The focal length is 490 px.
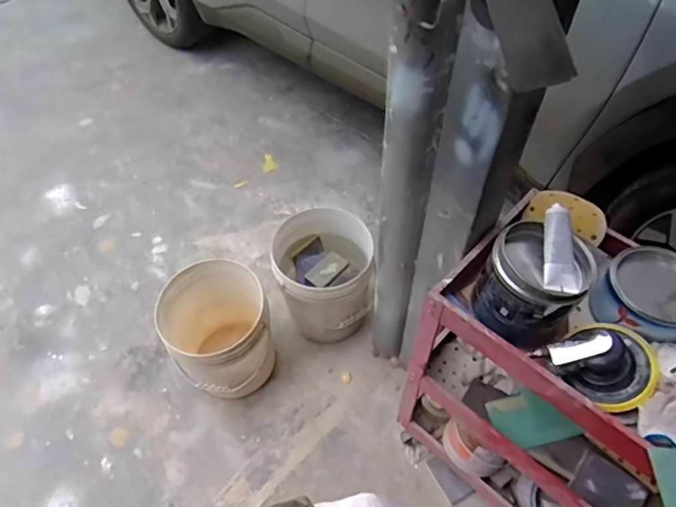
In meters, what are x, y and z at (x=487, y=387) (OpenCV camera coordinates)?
(0.316, 0.284, 1.051)

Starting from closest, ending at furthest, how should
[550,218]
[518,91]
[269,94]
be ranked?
1. [518,91]
2. [550,218]
3. [269,94]

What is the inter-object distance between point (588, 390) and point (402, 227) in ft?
1.451

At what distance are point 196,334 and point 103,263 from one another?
568mm

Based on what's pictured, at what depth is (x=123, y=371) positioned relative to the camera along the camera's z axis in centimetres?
151.9

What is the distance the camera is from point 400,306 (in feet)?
4.073

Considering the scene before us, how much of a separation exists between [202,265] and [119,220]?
0.683 metres

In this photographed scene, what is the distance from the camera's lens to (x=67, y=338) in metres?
1.587

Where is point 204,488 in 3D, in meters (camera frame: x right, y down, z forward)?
(-0.368, 0.647, 1.345)

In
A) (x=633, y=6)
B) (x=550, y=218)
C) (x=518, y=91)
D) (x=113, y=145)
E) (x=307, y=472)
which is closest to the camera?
(x=518, y=91)

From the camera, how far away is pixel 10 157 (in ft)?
6.596

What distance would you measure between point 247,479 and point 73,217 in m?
1.177

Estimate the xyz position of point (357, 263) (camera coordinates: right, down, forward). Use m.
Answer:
(0.058, 0.032, 1.497)

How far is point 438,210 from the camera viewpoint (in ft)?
2.932

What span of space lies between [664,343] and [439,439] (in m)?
0.650

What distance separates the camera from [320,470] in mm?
1345

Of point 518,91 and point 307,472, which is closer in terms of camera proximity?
point 518,91

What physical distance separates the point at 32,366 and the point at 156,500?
60.4cm

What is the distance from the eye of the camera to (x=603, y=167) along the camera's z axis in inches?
51.18

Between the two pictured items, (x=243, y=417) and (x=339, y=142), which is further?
(x=339, y=142)

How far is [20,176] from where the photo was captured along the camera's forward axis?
1963 mm

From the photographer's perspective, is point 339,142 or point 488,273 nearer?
point 488,273

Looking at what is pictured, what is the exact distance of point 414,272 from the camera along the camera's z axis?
1.108 metres
